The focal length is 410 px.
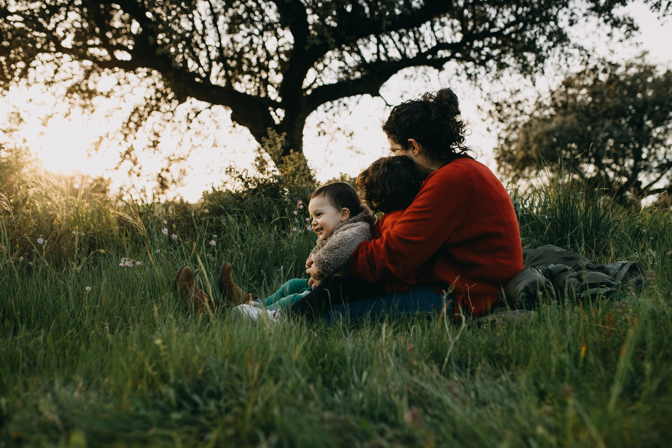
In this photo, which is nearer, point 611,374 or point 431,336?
point 611,374

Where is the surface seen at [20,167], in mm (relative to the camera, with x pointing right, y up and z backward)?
(-3556, 634, -4609)

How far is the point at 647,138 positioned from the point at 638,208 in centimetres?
1908

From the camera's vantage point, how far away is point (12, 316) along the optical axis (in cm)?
255

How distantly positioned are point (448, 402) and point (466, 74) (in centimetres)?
943

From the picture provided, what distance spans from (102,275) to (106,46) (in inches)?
262

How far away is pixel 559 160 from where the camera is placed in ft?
13.9

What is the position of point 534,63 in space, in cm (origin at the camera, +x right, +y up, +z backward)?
(431, 347, -886)

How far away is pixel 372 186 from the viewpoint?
2.78 m

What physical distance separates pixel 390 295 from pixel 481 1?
7740 millimetres

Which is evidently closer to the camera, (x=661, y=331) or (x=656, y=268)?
(x=661, y=331)

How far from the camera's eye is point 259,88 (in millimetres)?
9148

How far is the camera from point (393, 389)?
1430mm

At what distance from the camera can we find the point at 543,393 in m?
1.45

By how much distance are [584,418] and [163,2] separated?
321 inches

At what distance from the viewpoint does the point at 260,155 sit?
6.12 m

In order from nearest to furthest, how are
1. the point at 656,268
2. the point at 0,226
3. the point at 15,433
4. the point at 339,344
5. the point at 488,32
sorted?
1. the point at 15,433
2. the point at 339,344
3. the point at 656,268
4. the point at 0,226
5. the point at 488,32

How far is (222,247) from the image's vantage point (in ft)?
15.0

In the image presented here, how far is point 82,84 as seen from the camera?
8.40 m

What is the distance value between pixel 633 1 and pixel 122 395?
375 inches

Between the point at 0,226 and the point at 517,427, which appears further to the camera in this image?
the point at 0,226

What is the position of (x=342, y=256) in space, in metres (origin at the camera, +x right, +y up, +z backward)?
(0.04, -0.21, -2.63)

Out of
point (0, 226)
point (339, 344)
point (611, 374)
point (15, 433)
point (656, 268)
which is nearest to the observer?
point (15, 433)
